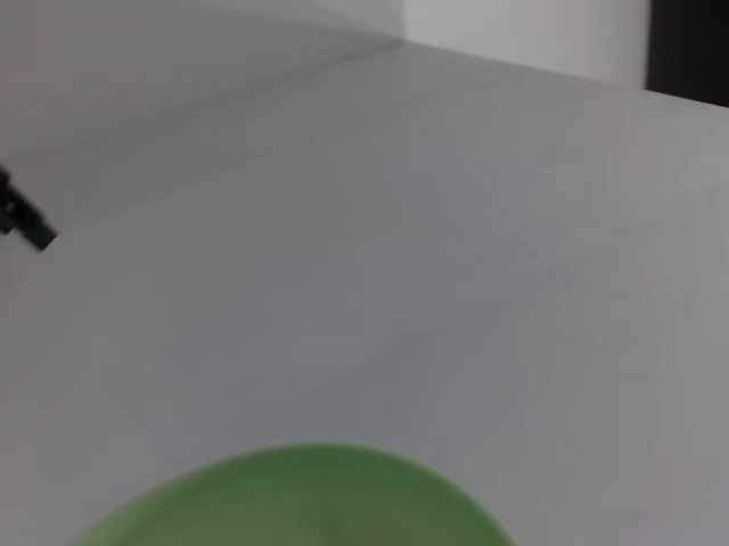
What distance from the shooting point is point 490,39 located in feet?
4.089

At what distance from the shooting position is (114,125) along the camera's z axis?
3.653ft

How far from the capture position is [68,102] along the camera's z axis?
1068mm

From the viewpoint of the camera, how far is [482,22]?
4.053ft
